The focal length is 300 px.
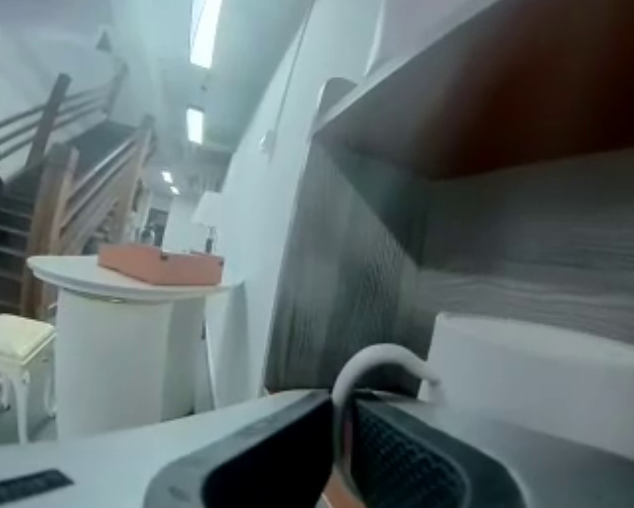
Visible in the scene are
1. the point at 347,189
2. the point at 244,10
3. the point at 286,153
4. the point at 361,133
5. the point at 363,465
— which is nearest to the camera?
the point at 363,465

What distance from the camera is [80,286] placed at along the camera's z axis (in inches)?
21.07

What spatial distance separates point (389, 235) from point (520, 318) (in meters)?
0.135

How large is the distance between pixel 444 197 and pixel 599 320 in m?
0.173

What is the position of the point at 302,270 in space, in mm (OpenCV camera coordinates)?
(-12, 14, 240)

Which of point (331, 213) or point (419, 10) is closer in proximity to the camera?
point (419, 10)

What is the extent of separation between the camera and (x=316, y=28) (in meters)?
1.264

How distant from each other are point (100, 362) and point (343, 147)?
785 mm

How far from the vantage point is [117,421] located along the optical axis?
0.715 m

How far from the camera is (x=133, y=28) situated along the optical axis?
104.20 inches

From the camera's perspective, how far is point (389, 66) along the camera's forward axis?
0.440ft

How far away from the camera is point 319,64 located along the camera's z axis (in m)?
0.974

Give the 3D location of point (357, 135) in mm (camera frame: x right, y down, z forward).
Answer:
(30, -91, 219)

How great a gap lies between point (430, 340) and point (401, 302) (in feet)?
0.155

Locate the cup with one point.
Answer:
(537,378)

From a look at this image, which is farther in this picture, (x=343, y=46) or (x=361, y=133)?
(x=343, y=46)

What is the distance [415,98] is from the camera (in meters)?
0.149

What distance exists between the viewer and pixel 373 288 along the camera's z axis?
26.9 centimetres
